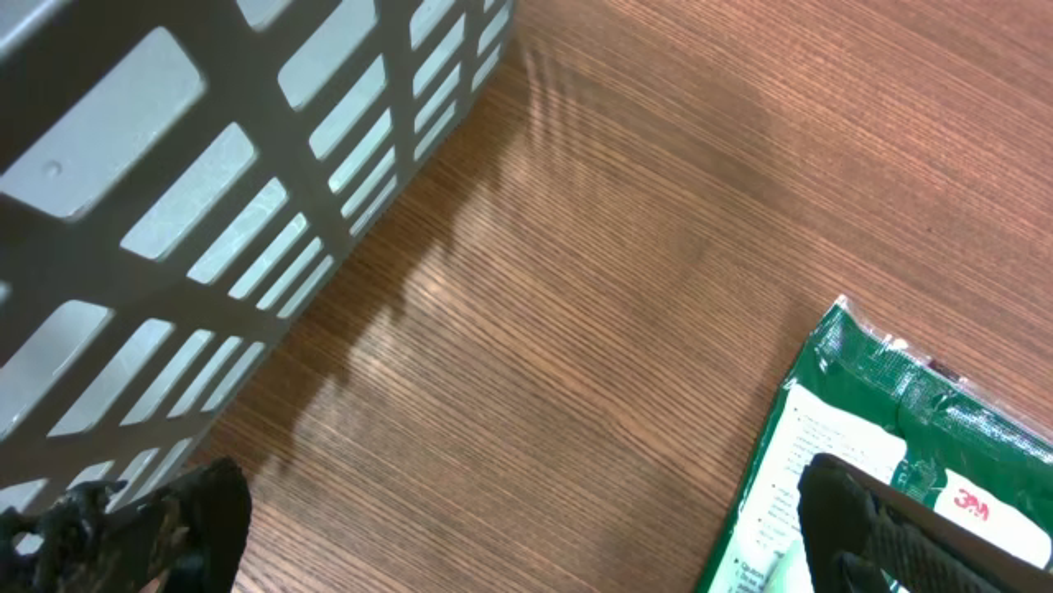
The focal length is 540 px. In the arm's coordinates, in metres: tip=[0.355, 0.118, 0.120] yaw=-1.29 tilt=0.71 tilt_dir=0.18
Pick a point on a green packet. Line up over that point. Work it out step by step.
Green packet: pixel (872, 406)
Going straight down, the gripper lands at: (500, 456)
Gap right in the picture ~ 0.162 m
Gap up in the picture ~ 0.021 m
Picture right, in the arm's axes = (cos(yaw), sin(yaw)) = (cos(-1.29), sin(-1.29)) = (0.277, -0.961)
Picture up, in the arm's axes = (-sin(yaw), cos(yaw)) = (0.961, 0.277)
Move = gap right * picture right + gap up * picture up = 0.162 * (0.277, -0.961) + 0.021 * (0.961, 0.277) = (0.065, -0.150) m
Target = tip + move = (0.355, 0.118) + (0.065, -0.150) = (0.420, -0.032) m
Length of the move = sqrt(0.065**2 + (-0.150)**2) = 0.163 m
Already lined up (within 0.02 m)? 0.163 >= 0.02, so no
